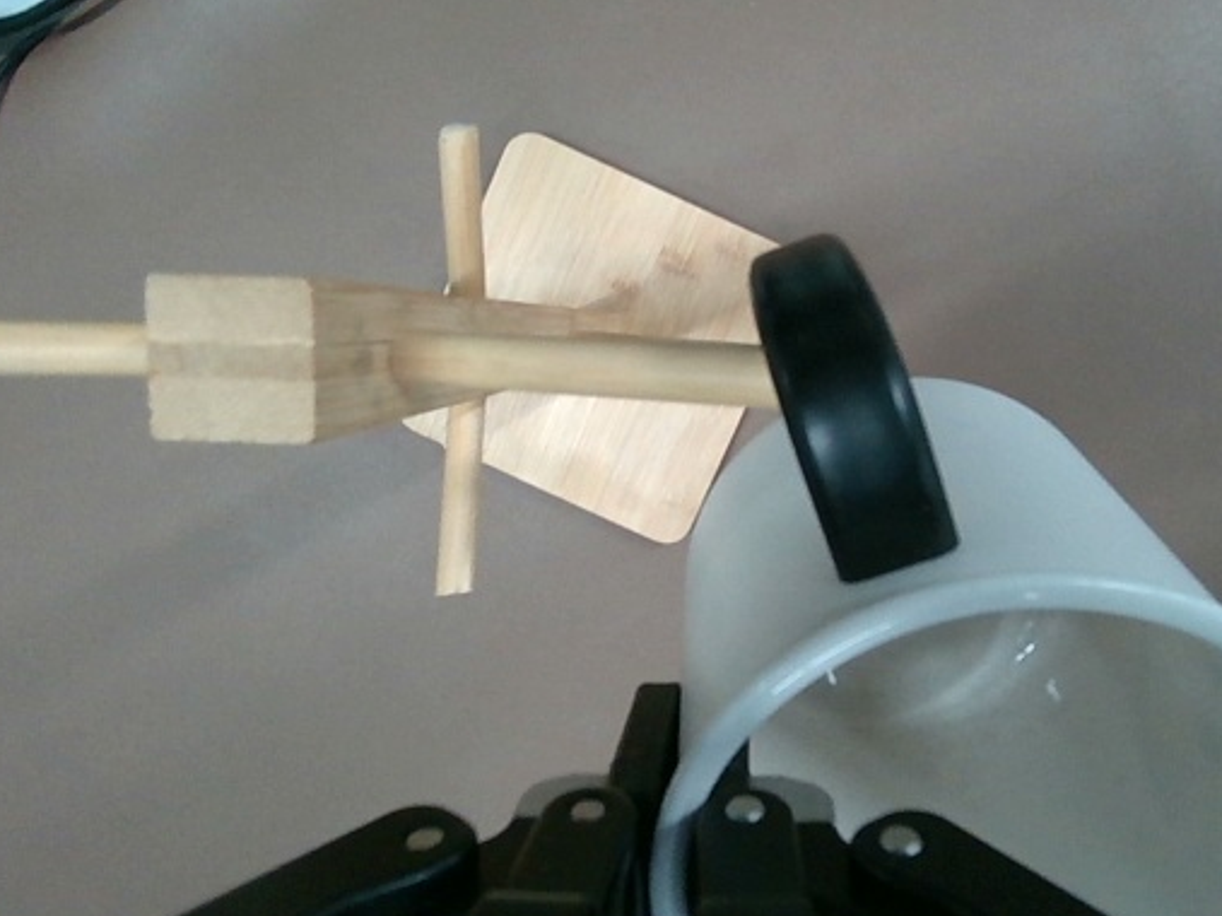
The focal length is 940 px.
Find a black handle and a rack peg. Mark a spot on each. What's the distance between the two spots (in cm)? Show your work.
Black handle: at (852, 408), depth ~ 11.5 cm
Rack peg: at (584, 365), depth ~ 15.7 cm
Difference across the image ~ 4.1 cm
Depth difference = 15.7 - 11.5 = 4.2 cm
Straight-line distance = sqrt(difference across the image**2 + depth difference**2) = sqrt(4.1**2 + 4.2**2) = 5.9 cm
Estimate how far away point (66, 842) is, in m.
0.502
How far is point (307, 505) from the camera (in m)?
0.484
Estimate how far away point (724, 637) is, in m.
0.135
